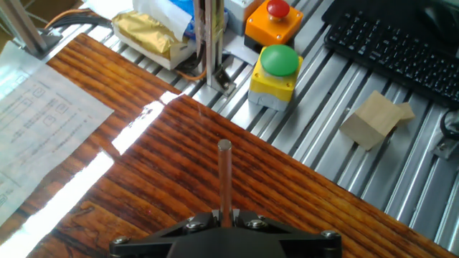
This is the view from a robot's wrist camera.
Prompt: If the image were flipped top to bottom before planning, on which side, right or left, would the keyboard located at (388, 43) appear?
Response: right

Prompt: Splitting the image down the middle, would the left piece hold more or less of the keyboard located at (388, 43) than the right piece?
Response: less

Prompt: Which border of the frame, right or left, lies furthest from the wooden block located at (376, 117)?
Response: left

